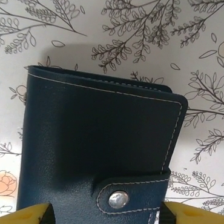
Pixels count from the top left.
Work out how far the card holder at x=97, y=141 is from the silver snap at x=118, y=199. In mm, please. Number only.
29
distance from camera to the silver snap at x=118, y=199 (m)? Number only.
0.107
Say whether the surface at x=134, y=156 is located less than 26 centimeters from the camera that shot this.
Yep
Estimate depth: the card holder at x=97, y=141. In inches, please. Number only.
4.1
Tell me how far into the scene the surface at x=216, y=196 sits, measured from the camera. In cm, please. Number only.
14.5
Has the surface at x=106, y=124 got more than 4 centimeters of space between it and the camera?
Yep
